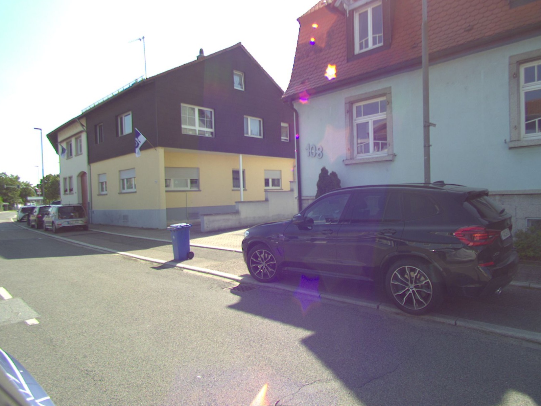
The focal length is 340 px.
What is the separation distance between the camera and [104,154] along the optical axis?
21.9 m

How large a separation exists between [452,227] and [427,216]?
298 millimetres

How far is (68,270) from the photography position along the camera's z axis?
835 cm

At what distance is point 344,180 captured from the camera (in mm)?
9938

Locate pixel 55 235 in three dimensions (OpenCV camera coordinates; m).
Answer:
(-11.14, 1.66, 17.94)

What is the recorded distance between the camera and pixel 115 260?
9.81 meters

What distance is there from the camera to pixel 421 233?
4.14 metres

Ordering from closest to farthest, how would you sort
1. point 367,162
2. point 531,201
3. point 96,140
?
point 531,201
point 367,162
point 96,140

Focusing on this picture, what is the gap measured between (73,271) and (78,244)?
6177 millimetres

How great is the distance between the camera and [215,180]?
21.1 metres

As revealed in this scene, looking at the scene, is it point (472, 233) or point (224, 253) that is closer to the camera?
point (472, 233)

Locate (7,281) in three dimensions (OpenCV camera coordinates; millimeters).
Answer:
(-5462, 1590, 7230)

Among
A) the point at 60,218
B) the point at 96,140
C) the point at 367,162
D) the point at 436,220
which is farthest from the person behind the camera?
the point at 96,140

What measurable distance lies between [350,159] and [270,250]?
4.82 meters

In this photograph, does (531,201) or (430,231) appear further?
(531,201)

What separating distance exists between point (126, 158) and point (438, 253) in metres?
19.3

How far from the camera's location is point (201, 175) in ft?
67.6

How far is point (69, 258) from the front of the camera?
10219 mm

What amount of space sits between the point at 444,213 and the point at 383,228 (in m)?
0.76

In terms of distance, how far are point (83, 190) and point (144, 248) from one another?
17803mm

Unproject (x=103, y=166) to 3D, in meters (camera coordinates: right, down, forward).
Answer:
(-10.86, -2.32, 22.40)

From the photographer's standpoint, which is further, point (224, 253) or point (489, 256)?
point (224, 253)

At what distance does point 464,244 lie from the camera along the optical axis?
381 cm
